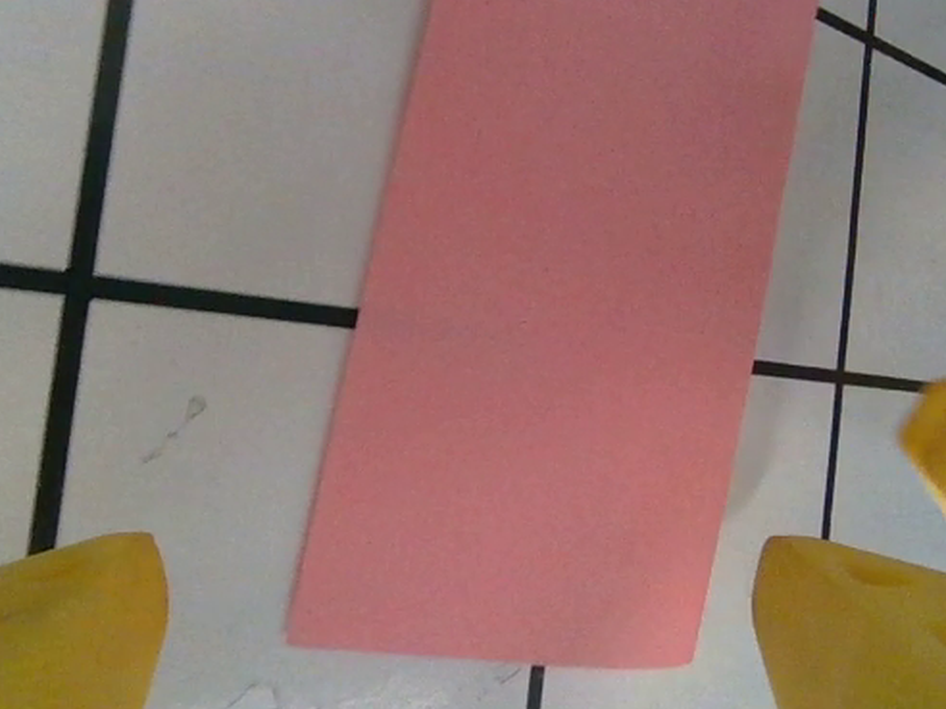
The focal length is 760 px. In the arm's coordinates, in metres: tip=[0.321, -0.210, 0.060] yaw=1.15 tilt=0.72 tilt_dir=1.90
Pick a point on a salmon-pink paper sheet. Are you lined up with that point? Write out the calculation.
Salmon-pink paper sheet: at (537, 423)
Where the gripper would land if lowered vertically: (304, 487)
Offset right in the picture: about 0.052 m
Offset up in the picture: about 0.007 m
Picture right, in the arm's axes = (cos(yaw), sin(yaw)) = (cos(1.15), sin(1.15)) = (0.408, 0.913)
Picture up, in the arm's axes = (-sin(yaw), cos(yaw)) = (-0.913, 0.408)
Move = offset right * picture right + offset up * picture up = 0.052 * (0.408, 0.913) + 0.007 * (-0.913, 0.408) = (0.015, 0.050) m
New position = tip + move = (0.321, -0.210) + (0.015, 0.050) = (0.336, -0.160) m
Distance to move = sqrt(0.015^2 + 0.050^2) = 0.052 m
Lined up (within 0.02 m)? 0.052 >= 0.02, so no
